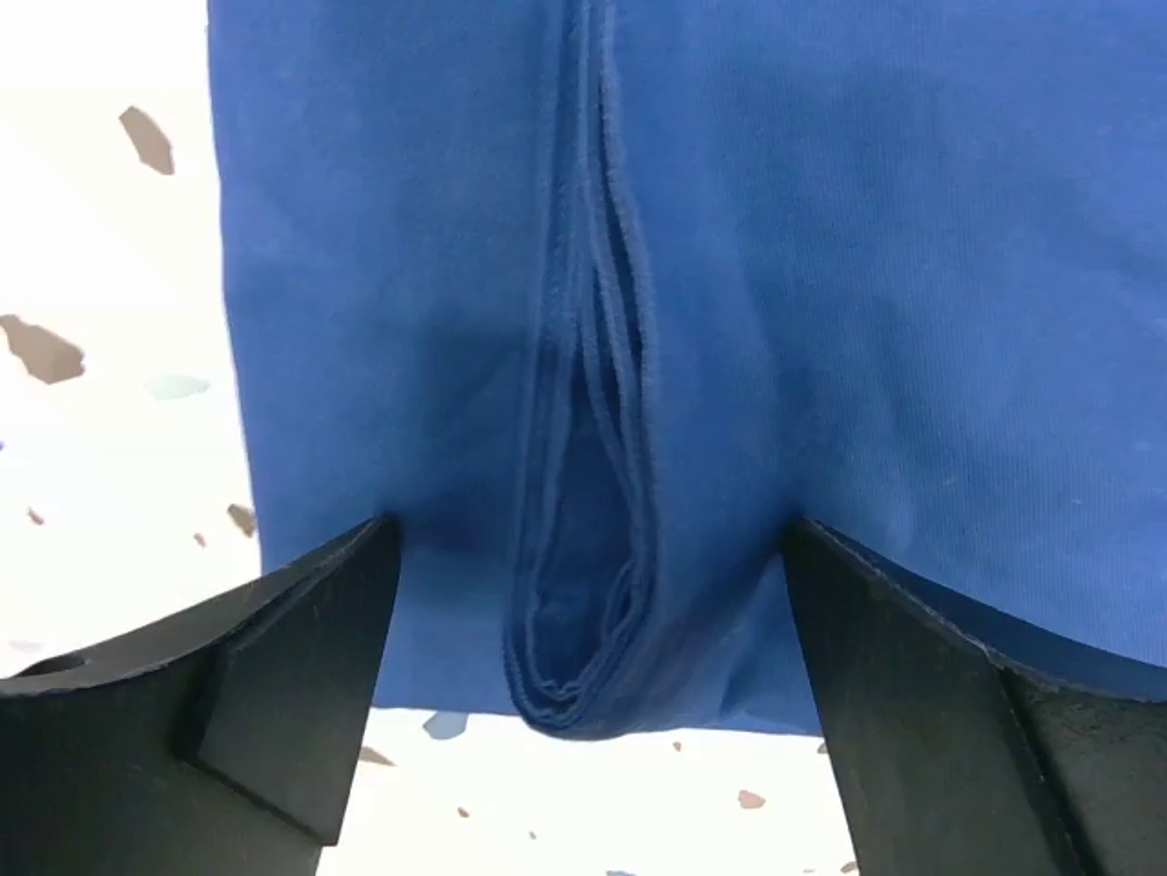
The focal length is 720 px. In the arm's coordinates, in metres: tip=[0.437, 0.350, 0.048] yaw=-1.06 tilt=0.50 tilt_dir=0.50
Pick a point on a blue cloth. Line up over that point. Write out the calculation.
Blue cloth: pixel (609, 287)
Going straight down, the gripper lands at: (591, 531)
Gap right in the image: about 0.003 m
Gap up in the image: about 0.051 m
Image right, in the arm's axes = (cos(yaw), sin(yaw)) = (cos(-1.06), sin(-1.06)) = (0.489, -0.872)
Image up, in the arm's axes = (-sin(yaw), cos(yaw)) = (0.872, 0.489)
Move = gap right * image right + gap up * image up = 0.003 * (0.489, -0.872) + 0.051 * (0.872, 0.489) = (0.046, 0.022) m
Goal = tip + move = (0.437, 0.350) + (0.046, 0.022) = (0.483, 0.372) m
Distance to move = sqrt(0.046^2 + 0.022^2) = 0.051 m
Lined up to begin with (within 0.02 m)? 0.051 >= 0.02, so no
